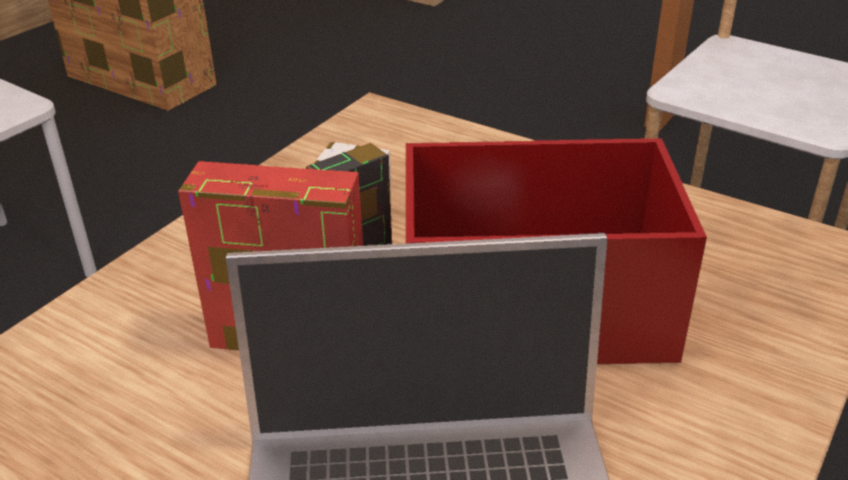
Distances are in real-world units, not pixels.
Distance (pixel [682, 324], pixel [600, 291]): 0.17 m.
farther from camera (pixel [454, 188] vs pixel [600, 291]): Pixel [454, 188].
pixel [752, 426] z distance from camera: 0.93 m.
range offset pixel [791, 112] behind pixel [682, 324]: 0.93 m.
